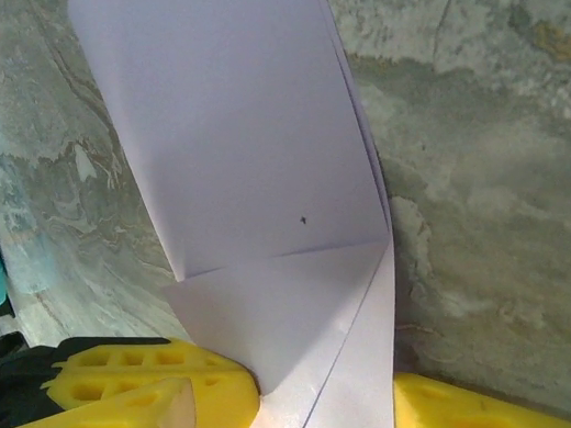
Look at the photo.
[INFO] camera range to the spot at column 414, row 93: 7.9 centimeters.
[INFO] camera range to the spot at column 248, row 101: 11.1 centimeters.
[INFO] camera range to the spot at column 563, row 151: 6.5 centimeters.
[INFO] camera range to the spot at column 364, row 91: 8.7 centimeters.
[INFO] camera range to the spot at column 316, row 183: 10.2 centimeters.
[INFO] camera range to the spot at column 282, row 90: 10.2 centimeters.
